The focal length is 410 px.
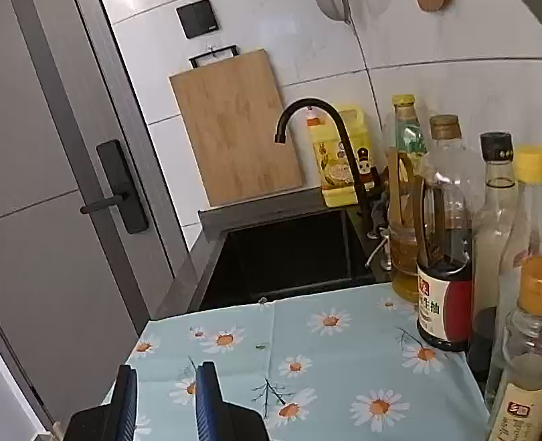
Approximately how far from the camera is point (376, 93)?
0.989 metres

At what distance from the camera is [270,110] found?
1.019m

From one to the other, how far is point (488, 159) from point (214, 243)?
74.7 cm

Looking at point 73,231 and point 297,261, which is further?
point 73,231

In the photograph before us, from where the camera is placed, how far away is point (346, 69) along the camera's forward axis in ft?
3.268

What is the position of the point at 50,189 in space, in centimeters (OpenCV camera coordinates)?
(-67.1, -11.2, 113.9)

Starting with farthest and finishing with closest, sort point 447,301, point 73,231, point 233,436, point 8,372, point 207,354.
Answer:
point 8,372, point 73,231, point 207,354, point 447,301, point 233,436

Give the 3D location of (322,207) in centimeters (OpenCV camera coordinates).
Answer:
(13.3, -3.4, 104.3)

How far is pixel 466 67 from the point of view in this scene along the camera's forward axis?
1.414ft

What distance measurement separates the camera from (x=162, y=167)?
1099mm

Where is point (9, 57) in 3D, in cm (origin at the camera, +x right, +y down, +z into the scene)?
(-74.9, -53.1, 99.7)

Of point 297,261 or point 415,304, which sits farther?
point 297,261

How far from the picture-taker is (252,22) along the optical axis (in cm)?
96.2

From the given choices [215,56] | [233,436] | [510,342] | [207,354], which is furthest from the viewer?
[215,56]

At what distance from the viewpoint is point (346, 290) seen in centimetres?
63.8

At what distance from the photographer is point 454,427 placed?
1.111 ft

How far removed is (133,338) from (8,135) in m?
0.808

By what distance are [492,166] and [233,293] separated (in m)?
0.674

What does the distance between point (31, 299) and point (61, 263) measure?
224 millimetres

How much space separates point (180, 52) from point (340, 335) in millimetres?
807

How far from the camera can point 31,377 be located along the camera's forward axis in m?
1.404

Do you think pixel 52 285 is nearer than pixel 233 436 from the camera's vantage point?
No

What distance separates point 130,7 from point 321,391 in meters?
1.005
